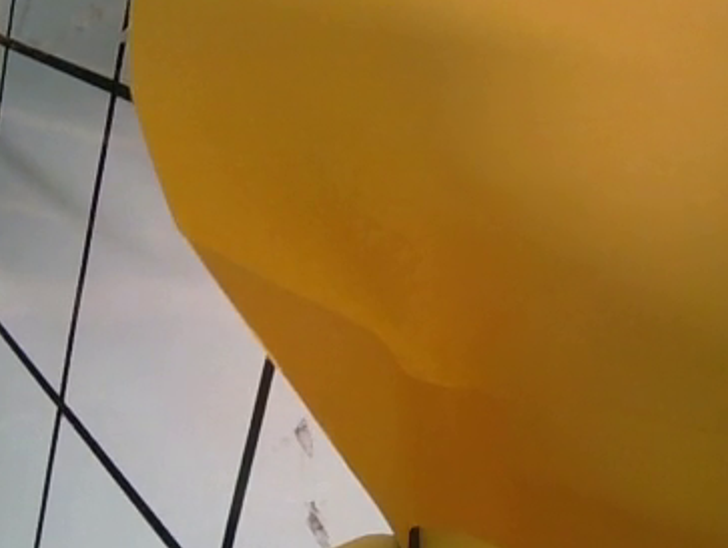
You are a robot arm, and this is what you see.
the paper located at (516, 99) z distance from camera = 117 millimetres.
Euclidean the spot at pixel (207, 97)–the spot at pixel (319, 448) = 74 millimetres.
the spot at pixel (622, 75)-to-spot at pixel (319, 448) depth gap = 51 millimetres.
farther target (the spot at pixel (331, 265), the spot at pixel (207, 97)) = The spot at pixel (207, 97).
